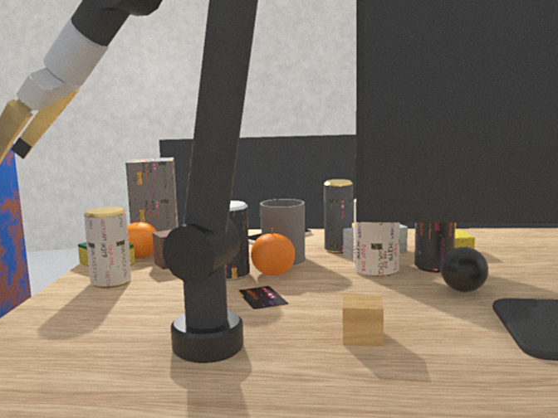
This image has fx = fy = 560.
Q: Roughly how far is the box at <152, 192> from the surface at <104, 284> in the actual scene? I need it in centimetres. Just the number.
A: 31.4
Q: What is the true 3D distance from the mug at <286, 223> to the card at <261, 297>? I need it in centimetres. Just the number.
A: 18.0
Q: Report the depth value at the surface at <499, 385>. I need it in centimetres. Just the number.
A: 57.0
Q: How much distance separates the camera from the card at <261, 297>? I need it in centimetres. Just the number.
A: 82.6
Q: Of the two, the box at <152, 192> and the mug at <286, 223>, which is closest to the camera?
A: mug
